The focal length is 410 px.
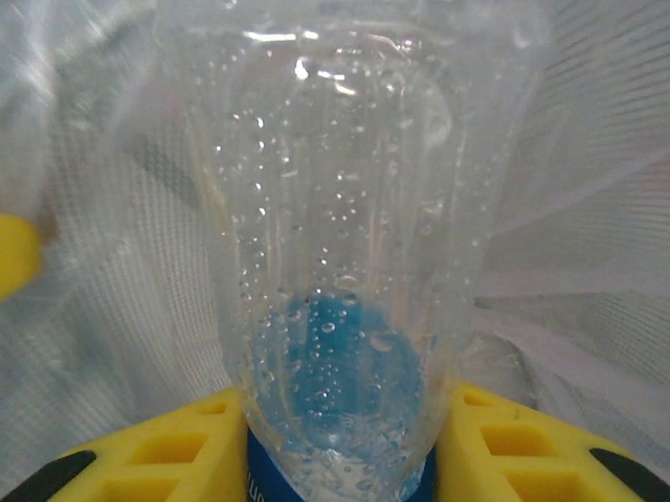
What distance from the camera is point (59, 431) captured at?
0.33m

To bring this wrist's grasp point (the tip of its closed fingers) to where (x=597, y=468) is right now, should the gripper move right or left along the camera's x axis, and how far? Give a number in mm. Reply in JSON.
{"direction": "right", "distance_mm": 36}

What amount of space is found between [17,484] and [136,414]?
3.53 inches

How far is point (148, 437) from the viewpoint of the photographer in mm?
70

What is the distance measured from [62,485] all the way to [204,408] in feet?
0.09

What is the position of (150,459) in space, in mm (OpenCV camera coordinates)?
(-32, 35, 69)

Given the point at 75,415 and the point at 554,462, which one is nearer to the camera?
the point at 554,462

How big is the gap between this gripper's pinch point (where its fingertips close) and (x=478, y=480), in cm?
4.1

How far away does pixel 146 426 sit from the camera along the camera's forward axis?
72mm

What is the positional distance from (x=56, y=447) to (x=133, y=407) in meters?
0.06

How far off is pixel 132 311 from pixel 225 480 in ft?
1.10

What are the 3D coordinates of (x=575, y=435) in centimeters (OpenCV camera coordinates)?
(3.9, 3.0, 6.6)

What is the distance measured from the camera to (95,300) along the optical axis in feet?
1.17

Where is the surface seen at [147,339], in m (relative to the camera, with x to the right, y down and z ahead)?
(-0.165, 0.077, 0.354)

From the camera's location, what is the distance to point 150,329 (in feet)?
1.17

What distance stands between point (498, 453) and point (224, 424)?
0.05m

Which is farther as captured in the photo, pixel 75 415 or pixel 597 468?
pixel 75 415

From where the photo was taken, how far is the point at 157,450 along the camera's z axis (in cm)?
7.1

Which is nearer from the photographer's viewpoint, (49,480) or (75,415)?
(49,480)

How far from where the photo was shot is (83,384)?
1.105 ft

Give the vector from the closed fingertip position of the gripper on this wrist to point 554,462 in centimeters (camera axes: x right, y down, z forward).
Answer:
(3.1, -0.4, -3.4)

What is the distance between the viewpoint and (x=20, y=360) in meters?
0.34

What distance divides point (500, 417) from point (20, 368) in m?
0.40

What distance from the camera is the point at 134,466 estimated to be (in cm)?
6.0

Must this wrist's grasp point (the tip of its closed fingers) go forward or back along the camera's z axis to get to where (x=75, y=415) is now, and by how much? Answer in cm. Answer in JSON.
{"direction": "forward", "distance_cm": 23.2}
